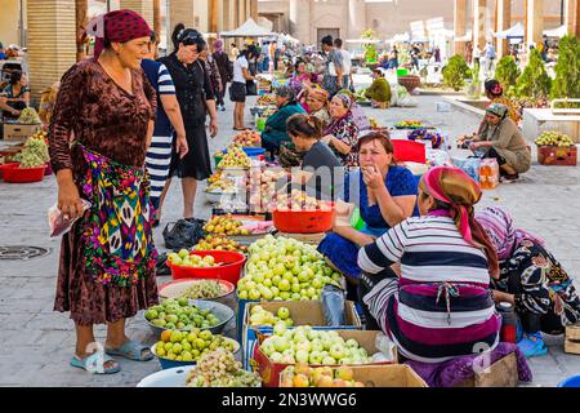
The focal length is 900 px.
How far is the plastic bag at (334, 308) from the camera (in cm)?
475.8
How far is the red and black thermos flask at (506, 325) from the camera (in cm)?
496.9
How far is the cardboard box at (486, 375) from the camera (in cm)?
434.8
